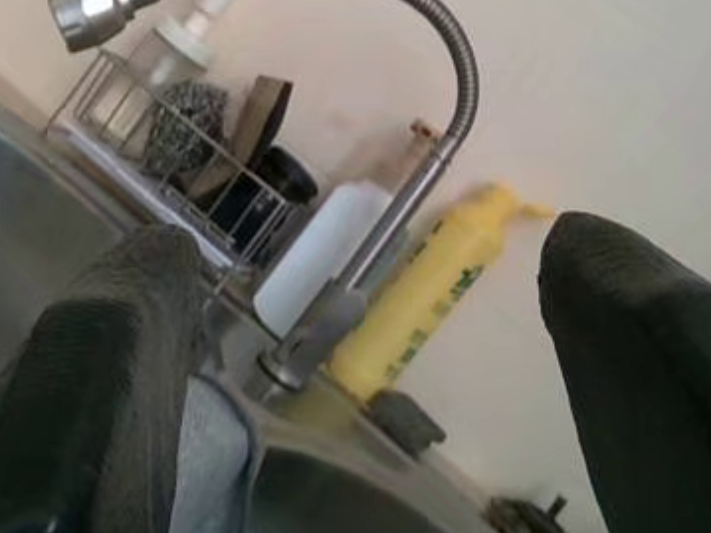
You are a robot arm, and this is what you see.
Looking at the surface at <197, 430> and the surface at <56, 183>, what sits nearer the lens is the surface at <197, 430>.
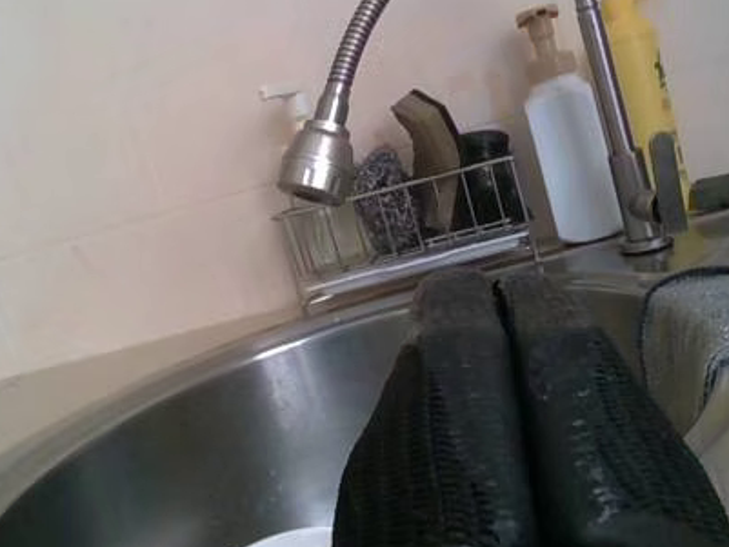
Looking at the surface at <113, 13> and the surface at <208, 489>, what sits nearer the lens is the surface at <208, 489>.
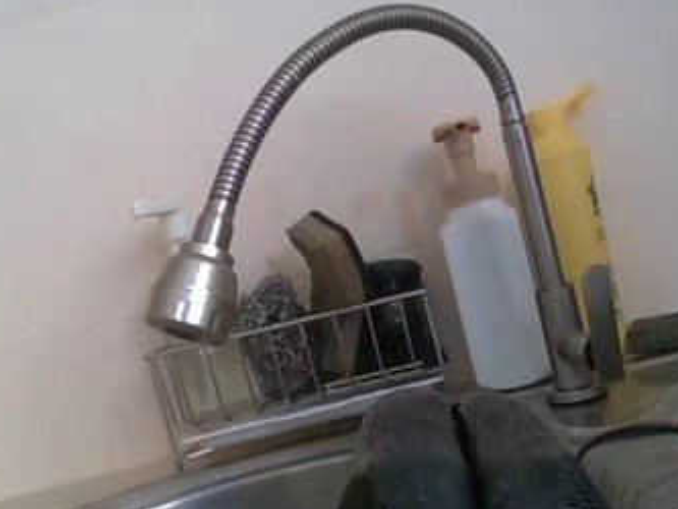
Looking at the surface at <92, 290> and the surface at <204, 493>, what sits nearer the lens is the surface at <204, 493>.
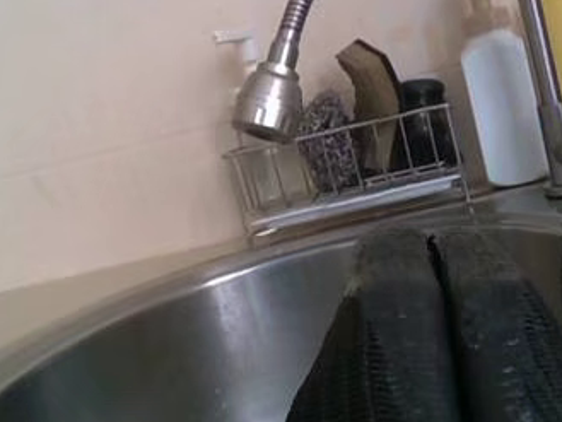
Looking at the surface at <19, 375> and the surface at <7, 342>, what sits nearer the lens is the surface at <19, 375>.
